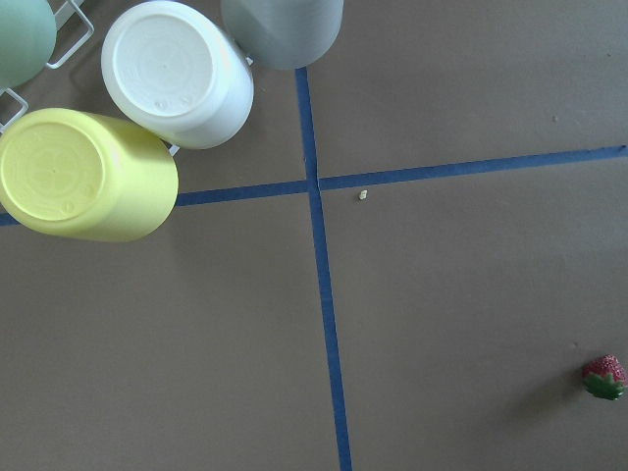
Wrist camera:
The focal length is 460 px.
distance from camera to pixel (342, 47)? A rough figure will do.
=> 360 millimeters
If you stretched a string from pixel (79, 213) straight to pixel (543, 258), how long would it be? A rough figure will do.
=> 345 millimeters
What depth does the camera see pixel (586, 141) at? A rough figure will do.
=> 378 millimeters
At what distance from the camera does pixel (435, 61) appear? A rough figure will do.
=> 366 millimeters
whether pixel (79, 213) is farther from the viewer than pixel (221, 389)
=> No
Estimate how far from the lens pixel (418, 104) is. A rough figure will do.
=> 367 millimeters
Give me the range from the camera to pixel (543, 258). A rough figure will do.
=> 380 millimeters
